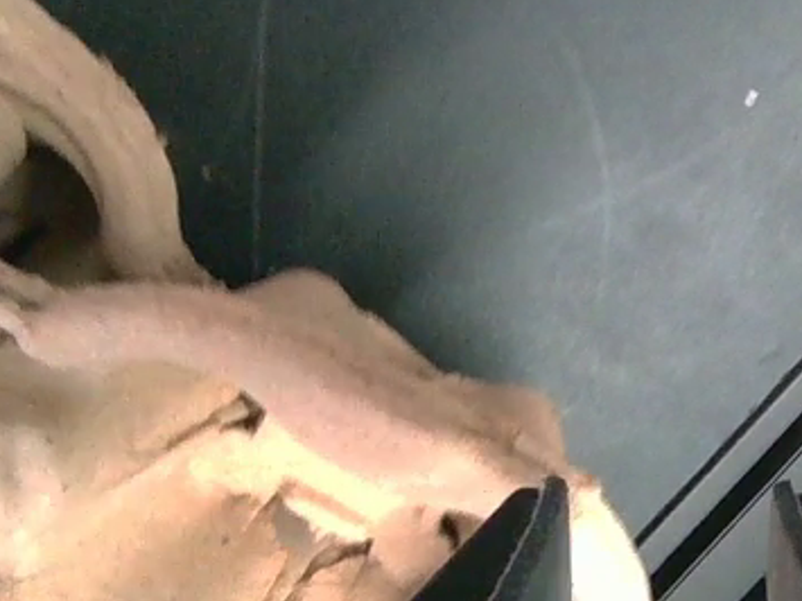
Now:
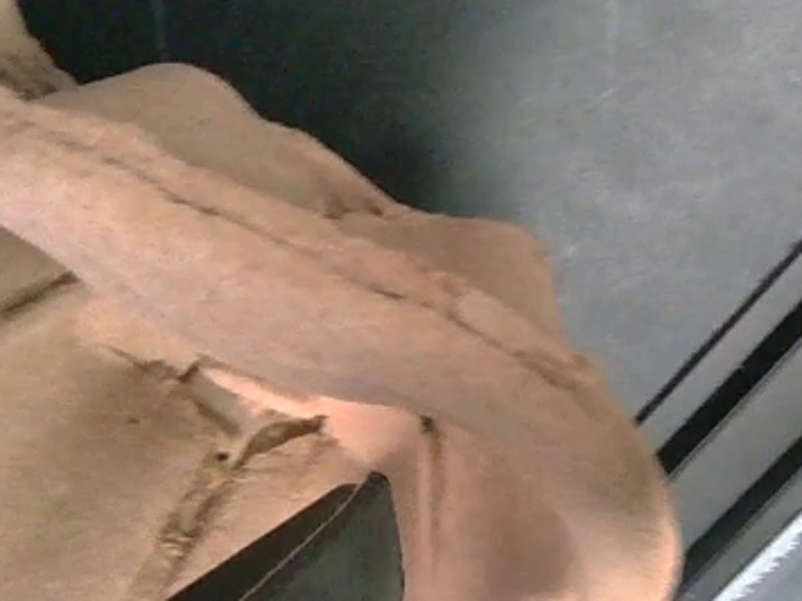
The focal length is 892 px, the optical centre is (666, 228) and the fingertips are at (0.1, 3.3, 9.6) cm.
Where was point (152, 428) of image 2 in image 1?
[240, 546]
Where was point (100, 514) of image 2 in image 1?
out of view
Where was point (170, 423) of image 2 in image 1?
[255, 543]
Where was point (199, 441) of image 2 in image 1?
[276, 558]
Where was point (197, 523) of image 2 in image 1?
out of view
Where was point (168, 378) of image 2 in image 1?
[254, 507]
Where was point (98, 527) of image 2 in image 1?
out of view
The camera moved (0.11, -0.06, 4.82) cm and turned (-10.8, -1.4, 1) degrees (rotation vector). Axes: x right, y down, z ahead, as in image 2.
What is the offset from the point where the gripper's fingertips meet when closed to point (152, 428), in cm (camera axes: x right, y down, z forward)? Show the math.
In image 1: (240, 546)
Lens distortion: small
With the camera's turn undone = (240, 546) rotated by (10.8, 1.4, -1) degrees = (290, 371)
Parallax in x = 290 − 152 = 138 px
Pixels from centre = 290 − 666 = -376 px
Depth = (focal length × move right − pixels from centre × move ahead) ÷ parallax = (892 × 0.11 − (-376) × 4.82) ÷ 138 = (98.12 − (-1812.32)) ÷ 138 = 1910.44 ÷ 138 = 13.8 cm
Right of the camera = (x − centre x) × depth ÷ focal length = (152 − 666) × 13.8 ÷ 892 = -8.0 cm
Down from the camera = (y − centre y) × depth ÷ focal length = (428 − 228) × 13.8 ÷ 892 = 3.1 cm
From the fingertips = (right, down, depth) − fingertips = (-8.0, 3.1, 13.8) − (0.1, 3.3, 9.6) = (-8.1, -0.2, 4.2) cm
Between the fingers? no
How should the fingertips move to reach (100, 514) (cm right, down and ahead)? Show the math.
In image 1: out of view, so can't triangulate
Depth by eye ≈ 13.0 cm
Right of the camera ≈ -8.4 cm
Down from the camera ≈ 4.2 cm
From the fingertips = (right, down, depth) − fingertips = (-8.4, 4.2, 13.0) − (0.1, 3.3, 9.6) = (-8.5, 0.9, 3.4) cm
Between the fingers? no
